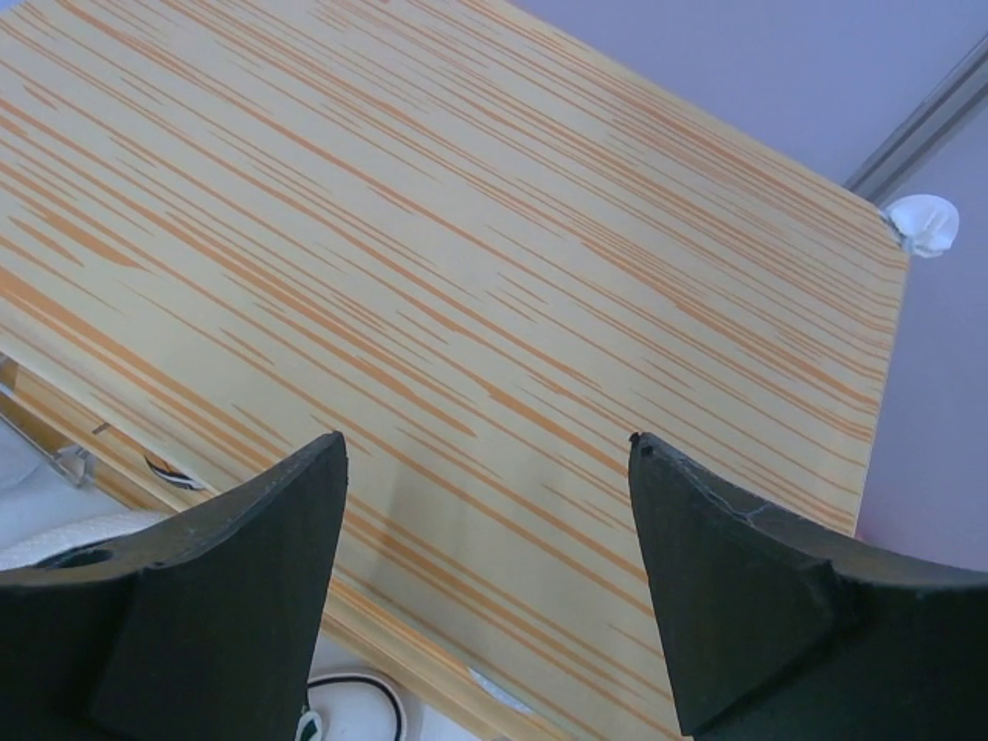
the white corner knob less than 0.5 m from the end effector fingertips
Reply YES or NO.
YES
